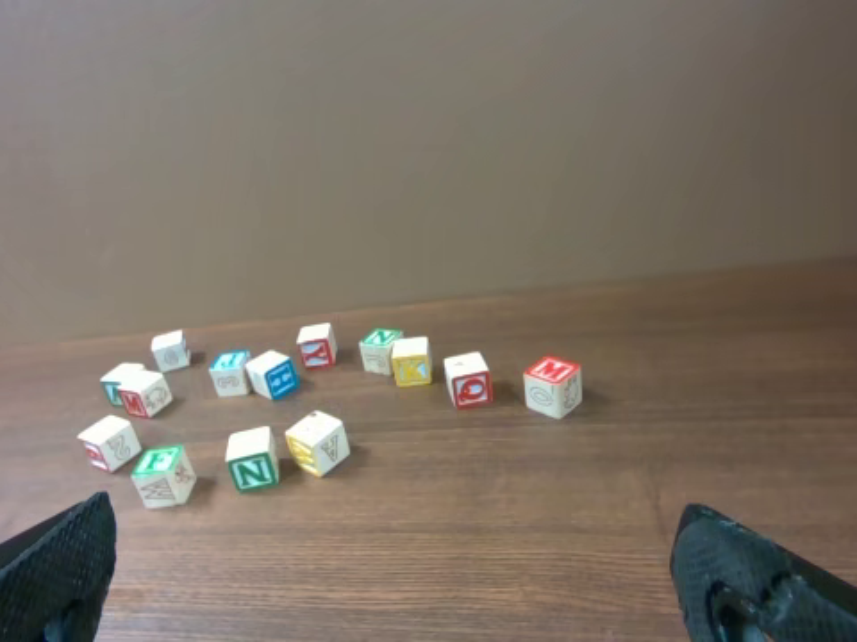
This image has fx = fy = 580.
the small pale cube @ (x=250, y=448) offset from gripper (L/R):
10 centimetres to the left
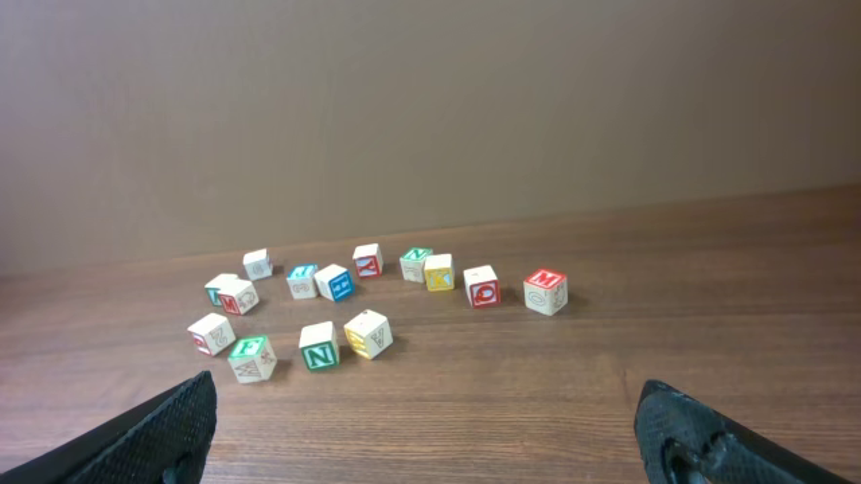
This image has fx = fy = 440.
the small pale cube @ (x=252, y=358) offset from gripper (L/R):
16 centimetres to the left
